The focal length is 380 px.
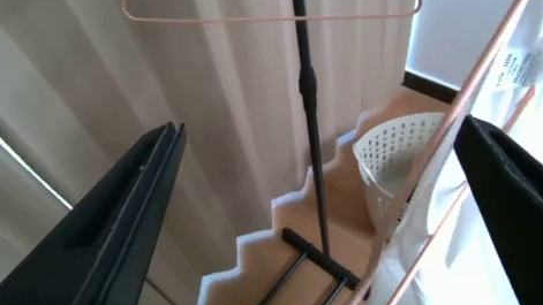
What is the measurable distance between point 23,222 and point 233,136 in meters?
0.504

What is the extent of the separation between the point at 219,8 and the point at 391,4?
0.793 meters

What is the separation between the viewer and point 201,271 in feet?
4.265

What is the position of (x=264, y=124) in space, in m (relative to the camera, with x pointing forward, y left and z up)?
(1.181, 0.020, 0.088)

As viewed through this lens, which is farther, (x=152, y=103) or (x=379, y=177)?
(x=379, y=177)

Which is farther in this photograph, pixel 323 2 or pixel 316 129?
pixel 323 2

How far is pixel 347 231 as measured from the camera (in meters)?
1.365

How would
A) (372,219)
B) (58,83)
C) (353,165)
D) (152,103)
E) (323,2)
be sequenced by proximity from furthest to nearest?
(353,165) > (372,219) > (323,2) > (152,103) > (58,83)

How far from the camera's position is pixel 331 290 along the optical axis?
4.034ft

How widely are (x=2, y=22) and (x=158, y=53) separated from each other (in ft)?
0.904

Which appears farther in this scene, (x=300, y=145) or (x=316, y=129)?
(x=300, y=145)

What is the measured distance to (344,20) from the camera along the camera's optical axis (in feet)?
3.808

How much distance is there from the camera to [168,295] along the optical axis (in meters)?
1.104

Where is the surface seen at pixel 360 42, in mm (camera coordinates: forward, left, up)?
(1300, -313, 390)

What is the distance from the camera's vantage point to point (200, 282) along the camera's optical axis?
128.9cm

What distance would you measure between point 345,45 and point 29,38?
91.2cm

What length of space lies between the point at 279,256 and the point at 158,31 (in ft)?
2.920

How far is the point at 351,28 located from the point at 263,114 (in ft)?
1.355

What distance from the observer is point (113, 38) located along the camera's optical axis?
2.232ft

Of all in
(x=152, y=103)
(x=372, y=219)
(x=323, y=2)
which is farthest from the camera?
(x=372, y=219)

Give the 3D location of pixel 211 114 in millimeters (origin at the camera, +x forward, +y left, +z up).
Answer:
(958, 150, 97)

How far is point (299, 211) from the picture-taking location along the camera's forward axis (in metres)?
1.466

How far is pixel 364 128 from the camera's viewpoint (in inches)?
65.52
